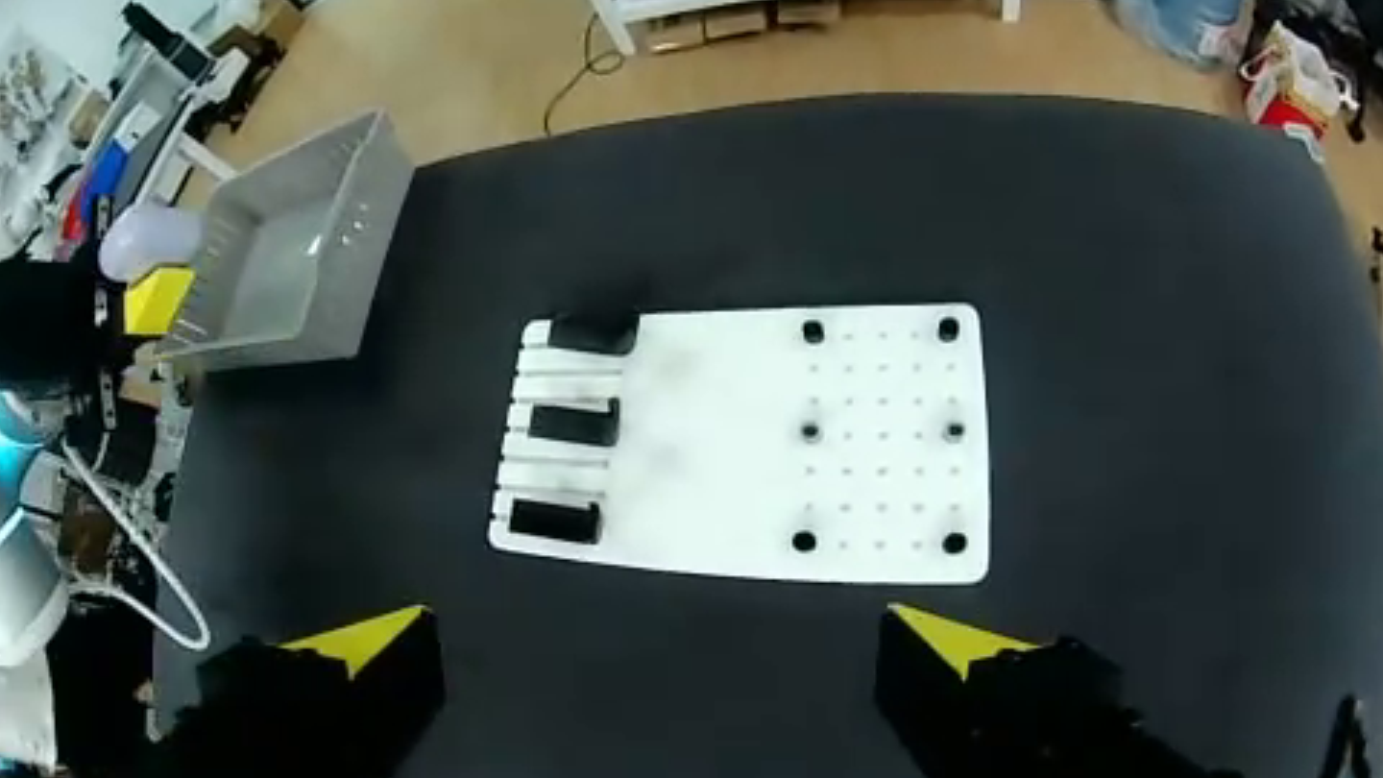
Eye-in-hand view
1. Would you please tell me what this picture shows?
A white board with black pieces on it lies on a dark table, with a grey plastic bin at the left and black and yellow gripper fingers at the bottom edge.
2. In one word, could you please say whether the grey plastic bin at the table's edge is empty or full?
Empty
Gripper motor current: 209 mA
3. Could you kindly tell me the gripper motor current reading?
209 mA
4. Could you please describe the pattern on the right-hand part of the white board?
It has a regular grid of small dots or holes, with six larger black spots among them.
5. Do you know how wide the board located at 759,439 is? A rough figure will do.
Roughly 16 cm.
